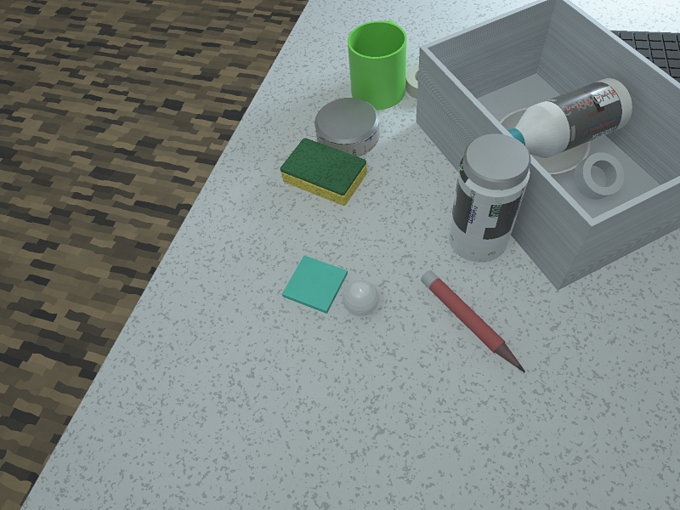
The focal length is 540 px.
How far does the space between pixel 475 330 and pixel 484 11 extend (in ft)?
1.846

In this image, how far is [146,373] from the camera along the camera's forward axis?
57.6cm

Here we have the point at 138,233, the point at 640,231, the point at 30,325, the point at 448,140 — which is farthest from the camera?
the point at 138,233

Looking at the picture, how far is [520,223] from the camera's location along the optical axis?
0.601 meters

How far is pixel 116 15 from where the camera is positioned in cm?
240.0

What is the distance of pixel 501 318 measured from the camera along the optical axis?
578 millimetres

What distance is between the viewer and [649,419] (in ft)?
1.675

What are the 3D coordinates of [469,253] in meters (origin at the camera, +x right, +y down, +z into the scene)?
(0.144, -0.001, 0.601)

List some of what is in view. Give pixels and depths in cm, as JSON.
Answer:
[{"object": "mug", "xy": [377, 72], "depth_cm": 70.8}, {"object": "marker", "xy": [469, 318], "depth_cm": 56.3}, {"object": "can", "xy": [348, 126], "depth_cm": 70.1}, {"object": "bottle", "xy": [574, 118], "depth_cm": 59.8}]

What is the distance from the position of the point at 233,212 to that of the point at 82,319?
1.116 metres

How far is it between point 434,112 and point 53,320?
136.9cm

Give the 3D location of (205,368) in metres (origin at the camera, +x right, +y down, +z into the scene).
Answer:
(-0.142, 0.120, 0.574)

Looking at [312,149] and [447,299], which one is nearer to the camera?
[447,299]

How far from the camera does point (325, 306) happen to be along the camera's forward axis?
59.4 cm

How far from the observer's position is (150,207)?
1788 mm

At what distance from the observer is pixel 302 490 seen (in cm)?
50.1

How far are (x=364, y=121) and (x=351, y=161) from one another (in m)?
0.063

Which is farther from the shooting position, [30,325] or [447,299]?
[30,325]
